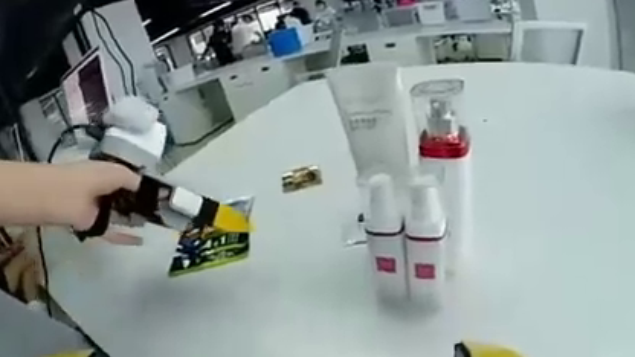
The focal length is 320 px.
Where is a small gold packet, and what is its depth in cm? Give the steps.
Pixel: (299, 179)
Edge pixels: (283, 183), (320, 173)
Apparent size = √((320 − 283)² + (183 − 173)²) = 38 px
True size ≈ 6.3 cm
Distance from the camera = focal length × true size ÷ apparent size = 320 × 6.3 ÷ 38 = 53.1 cm
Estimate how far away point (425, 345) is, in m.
0.215
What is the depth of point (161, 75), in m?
3.608
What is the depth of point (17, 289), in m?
1.235
